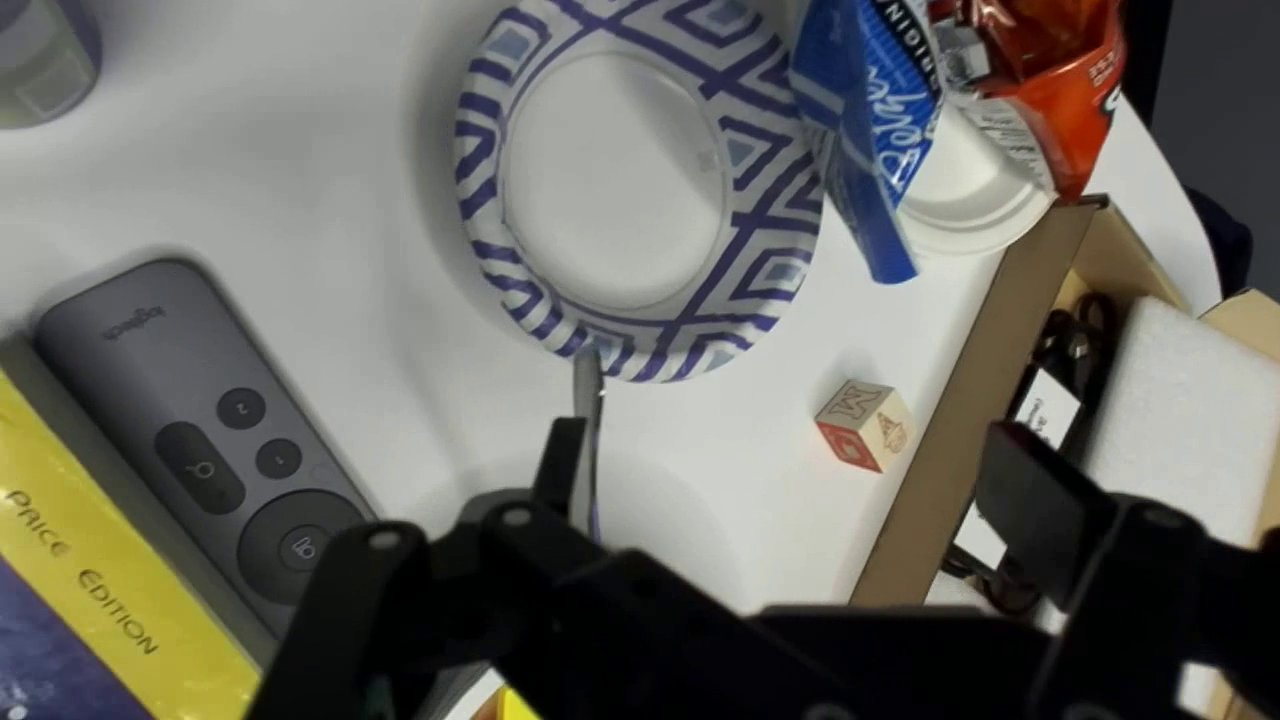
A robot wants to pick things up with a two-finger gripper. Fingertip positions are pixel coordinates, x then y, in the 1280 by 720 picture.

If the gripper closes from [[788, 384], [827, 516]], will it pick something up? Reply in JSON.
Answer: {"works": false, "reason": "slips"}

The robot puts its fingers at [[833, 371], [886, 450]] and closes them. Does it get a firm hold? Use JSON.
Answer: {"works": true}

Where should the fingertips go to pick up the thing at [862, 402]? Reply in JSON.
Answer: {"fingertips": [[833, 356], [870, 485]]}

